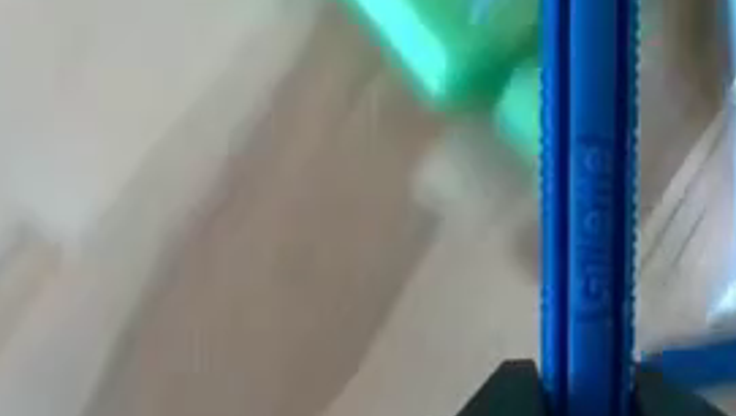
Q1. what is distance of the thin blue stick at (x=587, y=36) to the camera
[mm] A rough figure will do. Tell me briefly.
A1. Approximately 86 mm.

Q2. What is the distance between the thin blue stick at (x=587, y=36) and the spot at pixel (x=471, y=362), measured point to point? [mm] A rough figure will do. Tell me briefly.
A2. Close to 106 mm.

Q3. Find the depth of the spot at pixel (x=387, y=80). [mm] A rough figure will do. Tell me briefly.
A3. 189 mm.

